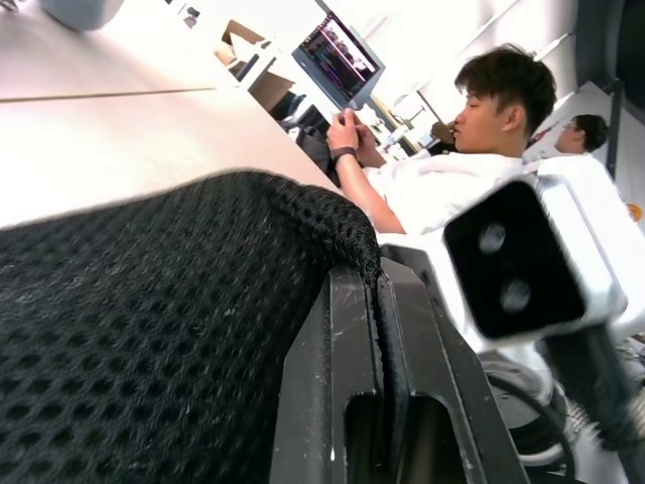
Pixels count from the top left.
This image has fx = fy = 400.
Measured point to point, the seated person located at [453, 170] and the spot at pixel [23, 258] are 0.863 m apart.
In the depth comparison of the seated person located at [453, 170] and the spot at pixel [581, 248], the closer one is the spot at pixel [581, 248].
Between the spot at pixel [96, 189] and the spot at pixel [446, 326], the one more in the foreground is the spot at pixel [446, 326].
